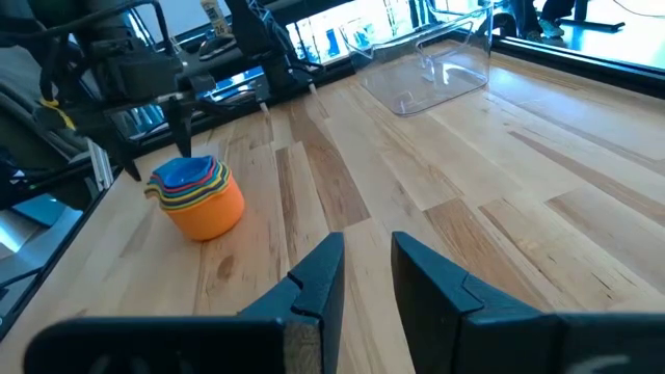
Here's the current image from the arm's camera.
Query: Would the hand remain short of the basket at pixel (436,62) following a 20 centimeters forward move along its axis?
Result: yes
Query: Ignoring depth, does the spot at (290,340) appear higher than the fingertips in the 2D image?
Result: No.
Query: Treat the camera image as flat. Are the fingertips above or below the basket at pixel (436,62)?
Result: In the camera image, the fingertips are below the basket at pixel (436,62).
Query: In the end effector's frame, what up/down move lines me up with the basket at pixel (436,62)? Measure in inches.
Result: Shift 2.2 inches up.
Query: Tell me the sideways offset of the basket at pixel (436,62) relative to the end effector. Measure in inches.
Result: It's 4.7 inches right.
